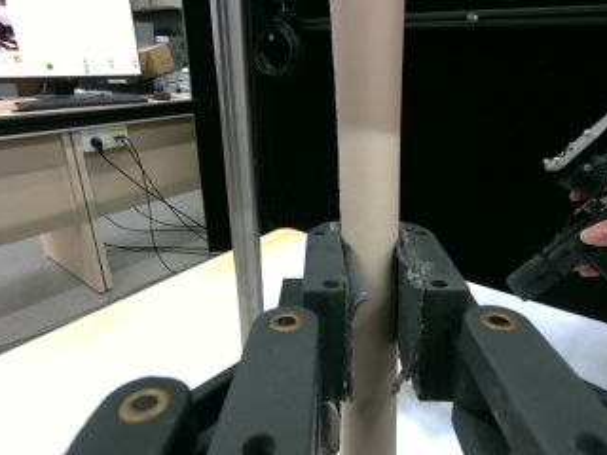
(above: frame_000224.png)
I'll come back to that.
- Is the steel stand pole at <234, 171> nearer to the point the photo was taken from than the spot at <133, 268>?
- Yep
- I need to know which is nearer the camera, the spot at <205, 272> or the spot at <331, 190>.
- Closer: the spot at <205, 272>
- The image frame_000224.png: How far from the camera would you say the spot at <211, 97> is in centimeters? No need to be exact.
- 137 centimeters or so.
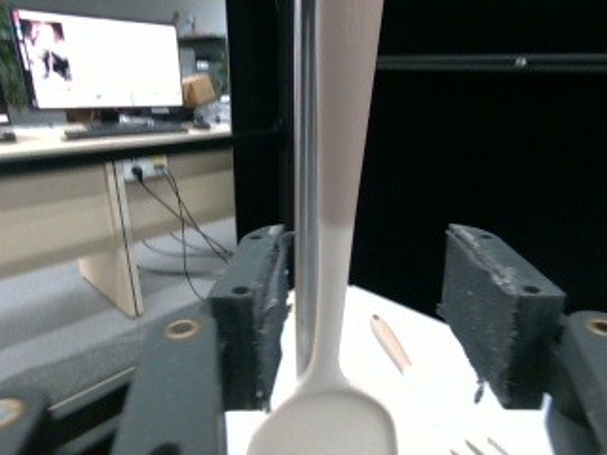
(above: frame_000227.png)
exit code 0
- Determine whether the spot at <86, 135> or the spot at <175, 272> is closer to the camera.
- The spot at <86, 135>, it seems.
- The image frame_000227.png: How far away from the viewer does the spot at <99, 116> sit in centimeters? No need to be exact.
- Depth: 177 centimeters.
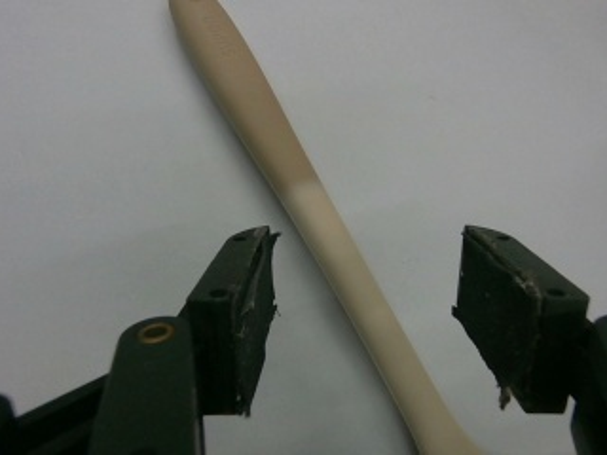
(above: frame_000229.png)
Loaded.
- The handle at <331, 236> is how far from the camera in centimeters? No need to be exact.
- 14 centimeters or so.
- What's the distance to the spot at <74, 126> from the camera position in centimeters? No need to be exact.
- The depth is 16 centimeters.
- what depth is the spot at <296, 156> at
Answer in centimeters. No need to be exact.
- The camera is 15 centimeters from the spot at <296, 156>.
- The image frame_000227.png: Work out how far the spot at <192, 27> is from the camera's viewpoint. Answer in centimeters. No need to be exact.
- Roughly 504 centimeters.
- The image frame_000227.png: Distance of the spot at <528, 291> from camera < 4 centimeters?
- Nope
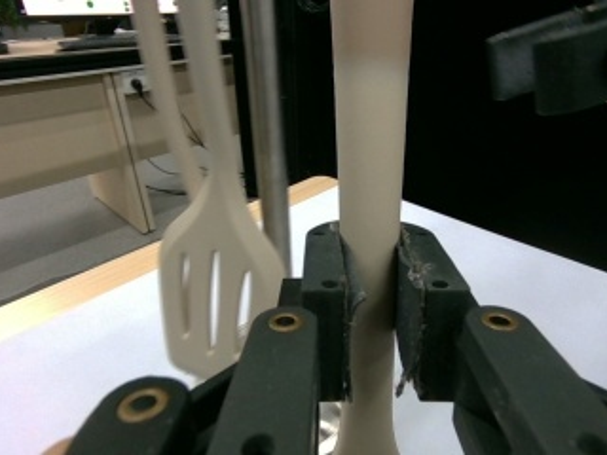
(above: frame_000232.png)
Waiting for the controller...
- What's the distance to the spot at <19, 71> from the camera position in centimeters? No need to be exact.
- That's 92 centimeters.
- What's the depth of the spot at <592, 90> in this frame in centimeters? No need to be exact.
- 11 centimeters or so.
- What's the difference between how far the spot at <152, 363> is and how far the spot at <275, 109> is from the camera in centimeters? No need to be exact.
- The spot at <152, 363> is farther by 14 centimeters.
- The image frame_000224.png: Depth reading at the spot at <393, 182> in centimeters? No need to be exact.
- Around 9 centimeters.
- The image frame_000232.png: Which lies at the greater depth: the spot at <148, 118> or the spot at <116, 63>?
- The spot at <148, 118> is further away.
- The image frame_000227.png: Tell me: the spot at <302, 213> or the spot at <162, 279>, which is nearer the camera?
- The spot at <302, 213> is closer.
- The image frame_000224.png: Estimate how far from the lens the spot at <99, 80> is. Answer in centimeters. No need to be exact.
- Close to 180 centimeters.
